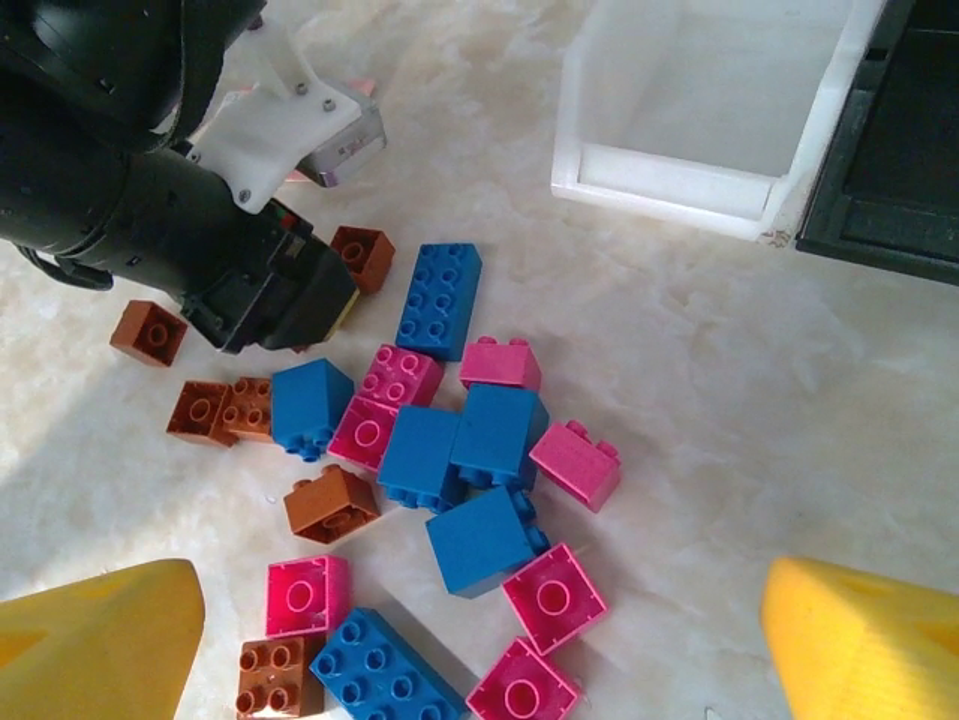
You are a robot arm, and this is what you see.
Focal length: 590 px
(1) State whether the magenta brick near (585,468) appears to the right or left of the fingertips in the image.
Solution: right
(2) On screen, is the magenta brick near (585,468) positioned down or up compared with the blue brick near (438,311)?
Solution: down
(3) Which horizontal direction in the frame leads the blue brick near (438,311) to the magenta brick near (585,468)?
Solution: right
(4) As seen in the frame, on which horizontal side of the fingertips is the pink brick near (558,603)?
Solution: right
(5) Which vertical direction in the frame gets the magenta brick near (585,468) over to the pink brick near (558,603)?
Solution: down
